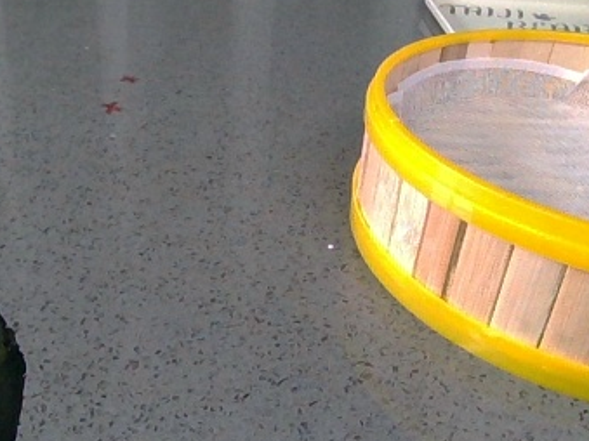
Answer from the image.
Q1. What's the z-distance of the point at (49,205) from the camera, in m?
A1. roughly 0.329 metres

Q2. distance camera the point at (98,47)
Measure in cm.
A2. roughly 51.9 centimetres

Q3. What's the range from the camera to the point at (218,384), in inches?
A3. roughly 9.5 inches

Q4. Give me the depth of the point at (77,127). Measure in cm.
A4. roughly 40.1 centimetres

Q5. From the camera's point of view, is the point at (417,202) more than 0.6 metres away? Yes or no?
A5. no

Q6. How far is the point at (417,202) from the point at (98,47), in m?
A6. roughly 0.344 metres

